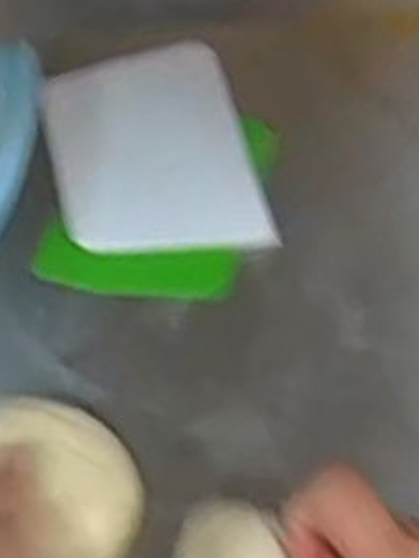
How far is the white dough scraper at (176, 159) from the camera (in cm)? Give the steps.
Edge pixels: (46, 82), (279, 244)
Actual span ≈ 14.4 cm
Span in the image = sqrt((279 - 46)^2 + (244 - 82)^2) = 284 px
Focal length ≈ 1250 px
Depth = focal length * actual span / span in the image = 1250 * 14.4 / 284 = 63.4 cm
